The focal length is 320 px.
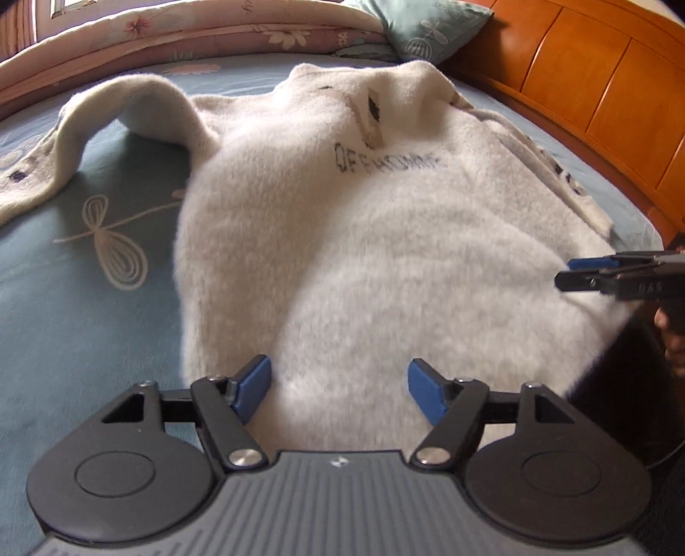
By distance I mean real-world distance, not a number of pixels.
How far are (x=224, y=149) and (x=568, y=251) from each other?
1.213ft

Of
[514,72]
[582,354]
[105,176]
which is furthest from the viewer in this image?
[514,72]

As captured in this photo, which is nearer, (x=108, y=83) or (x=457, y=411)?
(x=457, y=411)

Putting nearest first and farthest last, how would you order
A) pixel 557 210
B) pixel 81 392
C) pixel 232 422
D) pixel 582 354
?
1. pixel 232 422
2. pixel 81 392
3. pixel 582 354
4. pixel 557 210

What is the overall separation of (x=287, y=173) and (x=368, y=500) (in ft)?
0.799

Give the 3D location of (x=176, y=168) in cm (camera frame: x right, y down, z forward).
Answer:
(-16.4, -11.9, 27.7)

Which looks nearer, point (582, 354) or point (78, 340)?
point (78, 340)

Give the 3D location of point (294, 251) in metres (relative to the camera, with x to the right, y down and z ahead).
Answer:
(-0.030, -0.024, 0.214)

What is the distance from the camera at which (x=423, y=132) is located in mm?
391

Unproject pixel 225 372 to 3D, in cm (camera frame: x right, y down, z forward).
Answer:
(-5.7, 4.4, 15.2)

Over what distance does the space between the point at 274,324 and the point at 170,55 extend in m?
0.924

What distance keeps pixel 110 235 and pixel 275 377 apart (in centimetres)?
18.0

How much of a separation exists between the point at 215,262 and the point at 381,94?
1.190 feet

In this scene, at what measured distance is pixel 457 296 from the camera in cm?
21.3

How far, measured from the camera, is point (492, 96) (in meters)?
0.841

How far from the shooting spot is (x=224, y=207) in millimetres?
209

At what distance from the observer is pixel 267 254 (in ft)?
0.674

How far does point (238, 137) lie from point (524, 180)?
0.351 meters

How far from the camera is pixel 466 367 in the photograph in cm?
17.8

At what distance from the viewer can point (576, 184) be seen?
0.406 metres

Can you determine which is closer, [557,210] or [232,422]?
[232,422]

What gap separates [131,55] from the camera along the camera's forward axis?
56.7 centimetres

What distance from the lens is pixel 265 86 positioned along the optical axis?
0.494 m
